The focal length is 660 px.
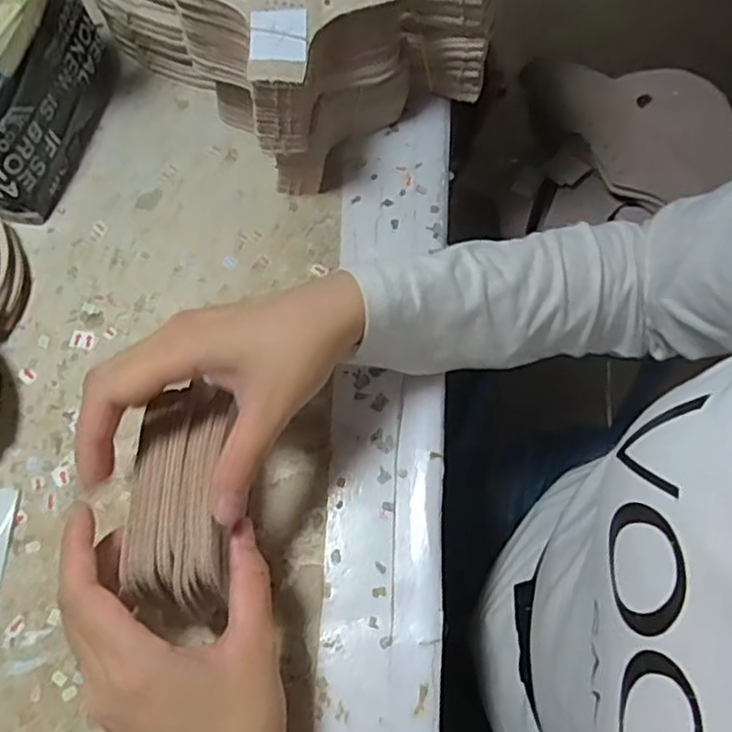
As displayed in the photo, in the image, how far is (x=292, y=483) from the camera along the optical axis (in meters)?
0.365

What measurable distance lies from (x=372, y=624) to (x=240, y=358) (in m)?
0.152

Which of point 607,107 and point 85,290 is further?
point 607,107

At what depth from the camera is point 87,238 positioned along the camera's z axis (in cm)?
43.7

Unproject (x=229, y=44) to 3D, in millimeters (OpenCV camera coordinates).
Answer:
(-75, -177, 382)

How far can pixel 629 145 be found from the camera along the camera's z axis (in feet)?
2.155

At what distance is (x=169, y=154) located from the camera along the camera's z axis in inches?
18.12

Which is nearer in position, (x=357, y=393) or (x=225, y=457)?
(x=225, y=457)

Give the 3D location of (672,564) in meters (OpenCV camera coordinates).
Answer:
(0.103, 0.067, 0.215)

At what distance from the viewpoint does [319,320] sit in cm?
29.8

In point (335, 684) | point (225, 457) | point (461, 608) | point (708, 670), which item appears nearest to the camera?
point (708, 670)

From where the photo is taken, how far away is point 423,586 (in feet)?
1.107

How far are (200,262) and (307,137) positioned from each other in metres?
0.105

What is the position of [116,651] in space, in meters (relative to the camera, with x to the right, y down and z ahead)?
(-0.096, 0.111, 0.256)

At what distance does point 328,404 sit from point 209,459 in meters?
0.091

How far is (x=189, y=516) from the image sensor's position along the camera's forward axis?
0.293 metres

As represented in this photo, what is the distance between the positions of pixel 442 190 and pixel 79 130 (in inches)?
9.57

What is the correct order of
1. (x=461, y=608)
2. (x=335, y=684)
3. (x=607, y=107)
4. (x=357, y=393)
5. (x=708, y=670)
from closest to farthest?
(x=708, y=670), (x=335, y=684), (x=357, y=393), (x=461, y=608), (x=607, y=107)

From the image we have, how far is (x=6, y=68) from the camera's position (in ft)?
1.220

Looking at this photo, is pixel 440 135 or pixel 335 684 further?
pixel 440 135

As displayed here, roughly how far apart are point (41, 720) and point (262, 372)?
0.212 m

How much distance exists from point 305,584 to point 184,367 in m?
0.135

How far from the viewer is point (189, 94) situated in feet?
1.549
